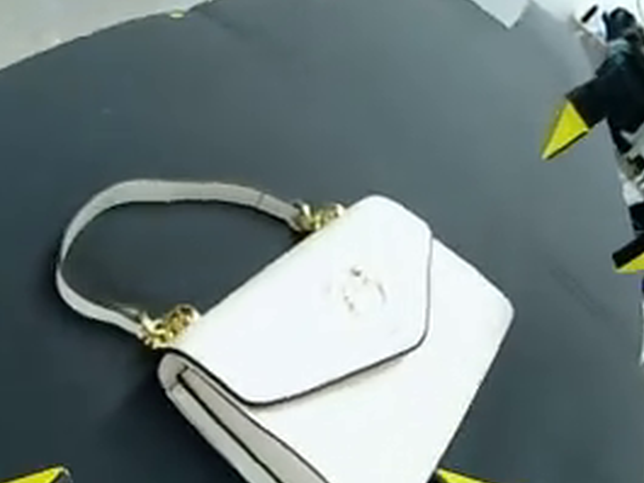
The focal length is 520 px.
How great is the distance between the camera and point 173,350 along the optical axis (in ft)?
0.751

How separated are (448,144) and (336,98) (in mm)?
151

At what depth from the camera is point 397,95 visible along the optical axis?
2.049 ft

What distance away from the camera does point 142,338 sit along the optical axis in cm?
27.1

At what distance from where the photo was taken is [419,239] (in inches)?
13.65

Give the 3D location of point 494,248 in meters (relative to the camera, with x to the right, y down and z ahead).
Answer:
(0.175, 0.004, 0.502)

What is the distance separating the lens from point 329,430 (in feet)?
0.719

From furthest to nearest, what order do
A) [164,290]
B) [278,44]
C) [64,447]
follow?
1. [278,44]
2. [164,290]
3. [64,447]

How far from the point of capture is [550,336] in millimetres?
458

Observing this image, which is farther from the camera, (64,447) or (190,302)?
(190,302)

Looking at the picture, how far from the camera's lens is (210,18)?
0.554m

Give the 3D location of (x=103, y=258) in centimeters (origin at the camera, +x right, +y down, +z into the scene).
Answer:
(-13.2, 0.8, 29.2)

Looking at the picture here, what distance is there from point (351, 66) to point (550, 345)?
399 millimetres

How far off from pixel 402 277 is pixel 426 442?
106mm

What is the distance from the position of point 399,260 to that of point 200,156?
0.175 meters

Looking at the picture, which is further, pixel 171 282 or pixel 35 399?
pixel 171 282

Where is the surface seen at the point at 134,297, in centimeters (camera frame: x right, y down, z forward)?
(-10.9, 3.2, 28.6)

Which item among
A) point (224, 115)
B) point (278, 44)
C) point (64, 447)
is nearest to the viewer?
point (64, 447)

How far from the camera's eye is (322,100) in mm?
530

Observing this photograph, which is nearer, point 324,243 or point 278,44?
point 324,243

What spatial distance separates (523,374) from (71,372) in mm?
348

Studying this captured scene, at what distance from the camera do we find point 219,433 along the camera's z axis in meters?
0.237

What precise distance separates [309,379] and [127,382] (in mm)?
100
